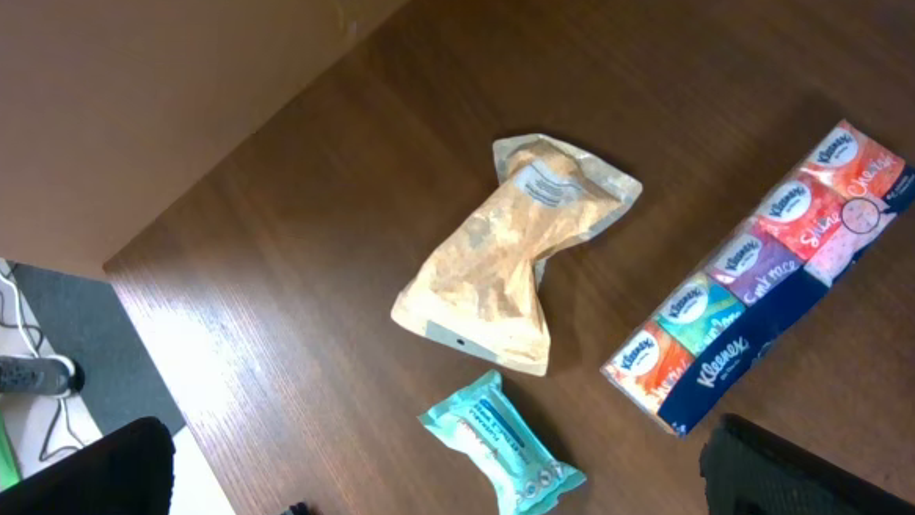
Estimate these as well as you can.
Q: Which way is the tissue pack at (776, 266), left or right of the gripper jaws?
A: Right
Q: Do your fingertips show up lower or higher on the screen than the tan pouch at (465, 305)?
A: Lower
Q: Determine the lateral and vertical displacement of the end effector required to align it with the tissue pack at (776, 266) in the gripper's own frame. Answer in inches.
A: Right 9.3 in / down 3.6 in
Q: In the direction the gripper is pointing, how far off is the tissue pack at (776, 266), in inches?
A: About 10.5 in
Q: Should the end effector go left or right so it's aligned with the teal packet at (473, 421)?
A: Right
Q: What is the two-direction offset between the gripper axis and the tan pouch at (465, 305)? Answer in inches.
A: Right 0.2 in / down 6.1 in
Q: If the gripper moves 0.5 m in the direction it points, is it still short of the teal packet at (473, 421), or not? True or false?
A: False
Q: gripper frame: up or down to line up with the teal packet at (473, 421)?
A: Down
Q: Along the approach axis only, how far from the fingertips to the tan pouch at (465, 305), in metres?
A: About 0.317 m
